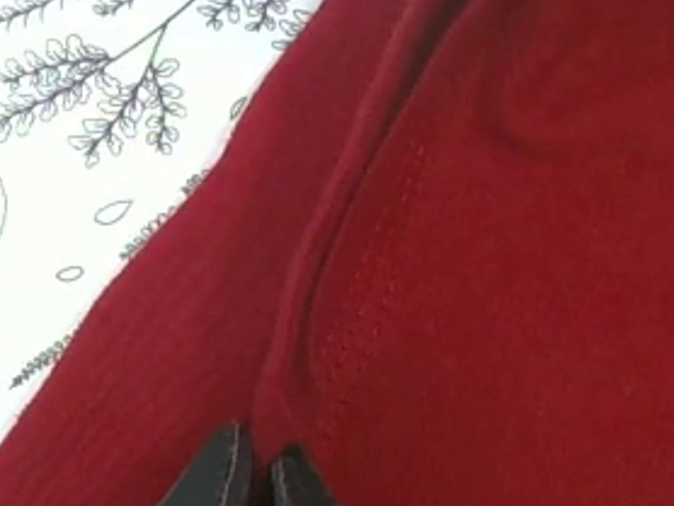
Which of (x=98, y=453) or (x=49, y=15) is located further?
(x=49, y=15)

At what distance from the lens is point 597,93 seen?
0.175 meters

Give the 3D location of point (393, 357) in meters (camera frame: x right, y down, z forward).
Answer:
(0.009, 0.017, 0.157)

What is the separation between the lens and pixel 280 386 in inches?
5.92

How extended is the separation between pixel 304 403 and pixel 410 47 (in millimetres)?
67

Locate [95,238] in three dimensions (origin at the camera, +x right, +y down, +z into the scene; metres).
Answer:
(-0.042, -0.002, 0.163)

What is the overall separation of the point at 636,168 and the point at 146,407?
0.094 metres

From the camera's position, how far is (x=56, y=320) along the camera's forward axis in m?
0.159

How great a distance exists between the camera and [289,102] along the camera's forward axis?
0.550 feet

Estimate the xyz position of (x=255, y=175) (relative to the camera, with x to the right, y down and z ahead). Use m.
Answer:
(-0.014, -0.013, 0.163)

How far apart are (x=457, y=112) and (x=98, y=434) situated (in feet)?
0.272

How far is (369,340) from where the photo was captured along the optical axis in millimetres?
157

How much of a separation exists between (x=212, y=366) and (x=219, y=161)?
37 millimetres

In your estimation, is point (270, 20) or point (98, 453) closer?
point (98, 453)

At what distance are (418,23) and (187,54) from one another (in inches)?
1.64

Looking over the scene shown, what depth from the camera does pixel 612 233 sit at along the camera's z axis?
16.7 cm

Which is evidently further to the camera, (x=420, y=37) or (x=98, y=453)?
(x=420, y=37)

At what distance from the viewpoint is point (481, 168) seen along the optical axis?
16.9 centimetres

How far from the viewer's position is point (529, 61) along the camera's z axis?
0.175 m

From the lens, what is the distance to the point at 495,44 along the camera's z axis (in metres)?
0.176

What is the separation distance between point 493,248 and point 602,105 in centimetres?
3.4
